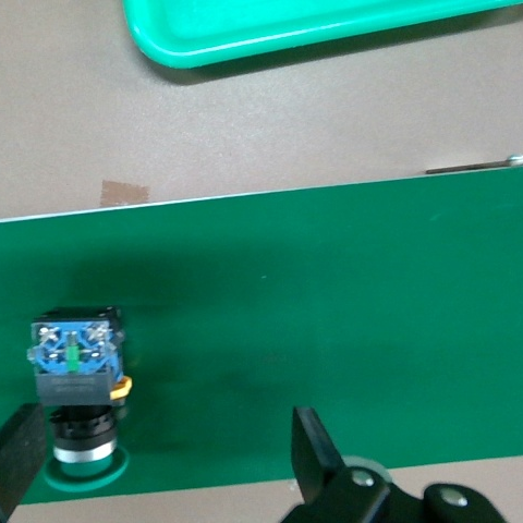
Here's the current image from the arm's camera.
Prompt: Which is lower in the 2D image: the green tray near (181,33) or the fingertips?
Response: The fingertips.

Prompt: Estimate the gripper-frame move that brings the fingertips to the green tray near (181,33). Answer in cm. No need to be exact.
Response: Right: 0 cm; up: 18 cm; forward: 10 cm.

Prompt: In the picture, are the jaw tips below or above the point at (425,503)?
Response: Above.

